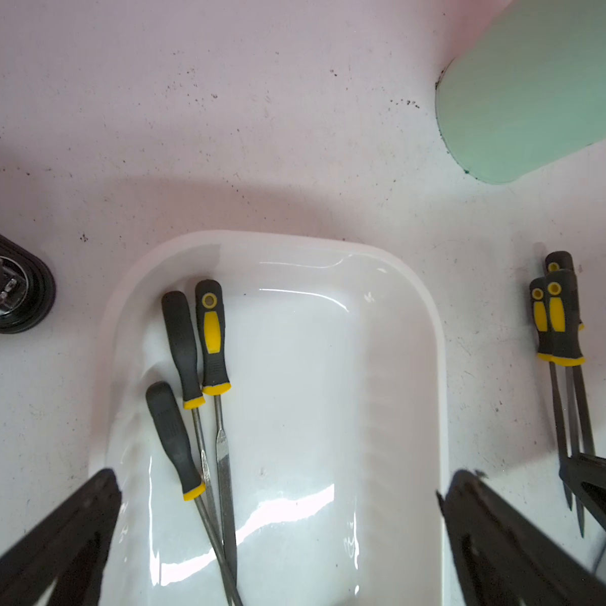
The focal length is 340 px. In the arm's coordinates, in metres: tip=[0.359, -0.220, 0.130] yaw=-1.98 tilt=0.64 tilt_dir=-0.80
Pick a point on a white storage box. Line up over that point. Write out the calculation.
White storage box: at (437, 367)
Spot straight below the gripper: (229, 409)
Error right in the image: about 0.102 m
Error up in the image: about 0.027 m
Image right, in the arm's axes = (cos(yaw), sin(yaw)) = (cos(-1.98), sin(-1.98)) = (-0.398, -0.917)
Image up, in the arm's axes = (-sin(yaw), cos(yaw)) = (0.917, -0.398)
Move = error right * image right + error up * image up = 0.102 * (-0.398, -0.917) + 0.027 * (0.917, -0.398) = (-0.016, -0.104) m
Target = tip + move = (0.359, -0.220) + (-0.016, -0.104) = (0.343, -0.324) m
Distance to move = sqrt((-0.016)^2 + (-0.104)^2) = 0.105 m
Already lined up (within 0.02 m)? 0.105 >= 0.02, so no
